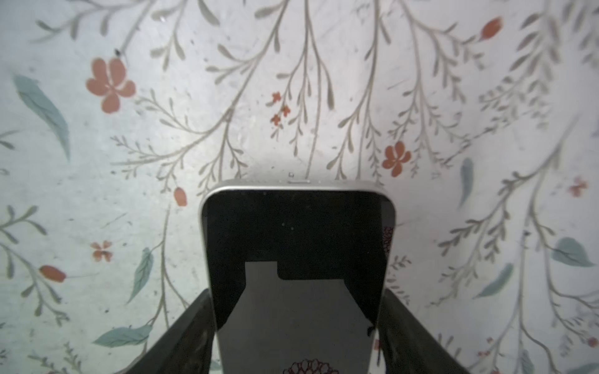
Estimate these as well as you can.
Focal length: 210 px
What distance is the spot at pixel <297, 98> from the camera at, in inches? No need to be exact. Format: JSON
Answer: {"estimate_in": 4}
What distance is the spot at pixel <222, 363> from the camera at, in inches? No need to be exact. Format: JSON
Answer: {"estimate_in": 4}
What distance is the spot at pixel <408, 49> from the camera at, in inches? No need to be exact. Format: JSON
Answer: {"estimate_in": 4}
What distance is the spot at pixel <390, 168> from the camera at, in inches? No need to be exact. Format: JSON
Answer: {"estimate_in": 4}
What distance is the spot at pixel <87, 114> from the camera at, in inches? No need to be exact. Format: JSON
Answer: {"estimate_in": 3}
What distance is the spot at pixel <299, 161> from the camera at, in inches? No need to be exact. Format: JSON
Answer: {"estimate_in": 4}
